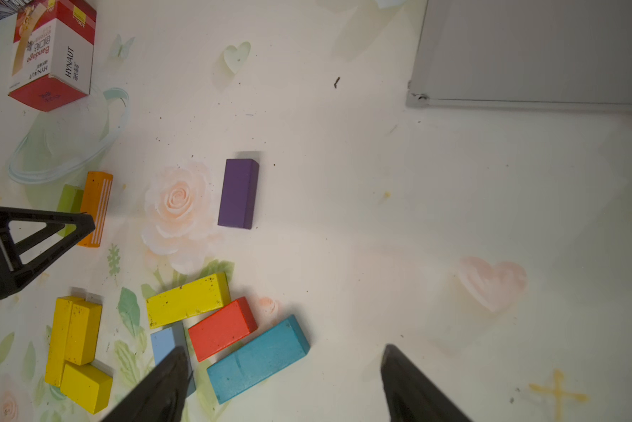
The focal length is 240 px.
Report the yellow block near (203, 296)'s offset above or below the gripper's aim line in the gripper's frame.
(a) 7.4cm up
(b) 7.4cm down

(b) 7.4cm down

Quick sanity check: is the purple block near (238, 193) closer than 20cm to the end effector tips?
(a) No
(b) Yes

(b) Yes

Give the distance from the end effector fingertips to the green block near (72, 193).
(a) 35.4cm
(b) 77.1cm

(a) 35.4cm

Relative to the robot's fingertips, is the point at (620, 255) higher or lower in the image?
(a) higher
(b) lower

(a) higher

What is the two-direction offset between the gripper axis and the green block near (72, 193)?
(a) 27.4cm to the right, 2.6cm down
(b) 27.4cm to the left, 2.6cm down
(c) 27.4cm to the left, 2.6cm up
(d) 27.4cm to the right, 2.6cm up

(b) 27.4cm to the left, 2.6cm down

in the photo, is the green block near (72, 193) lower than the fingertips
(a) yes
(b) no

(b) no

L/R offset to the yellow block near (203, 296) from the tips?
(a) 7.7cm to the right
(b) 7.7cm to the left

(b) 7.7cm to the left

